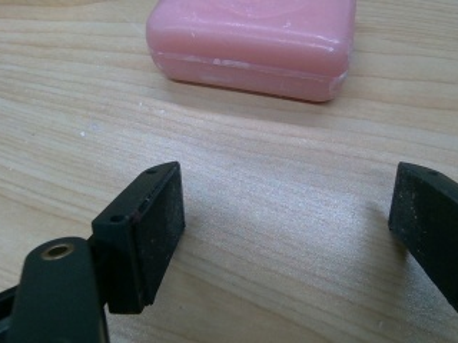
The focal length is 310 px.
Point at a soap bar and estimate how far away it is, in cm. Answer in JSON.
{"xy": [254, 45], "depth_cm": 11.1}
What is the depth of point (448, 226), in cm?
7.0
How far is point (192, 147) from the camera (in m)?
0.120
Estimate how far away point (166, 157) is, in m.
0.118
